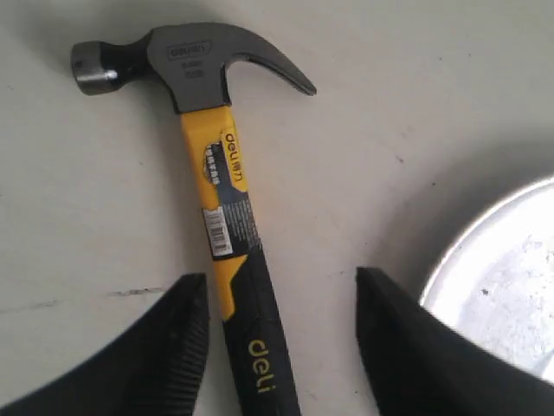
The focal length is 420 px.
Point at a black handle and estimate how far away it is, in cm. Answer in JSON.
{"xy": [254, 335], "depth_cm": 20.9}
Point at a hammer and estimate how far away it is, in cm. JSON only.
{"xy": [189, 56], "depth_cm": 18.7}
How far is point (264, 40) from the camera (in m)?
0.200
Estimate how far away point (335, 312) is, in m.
0.237
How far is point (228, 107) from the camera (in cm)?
19.7
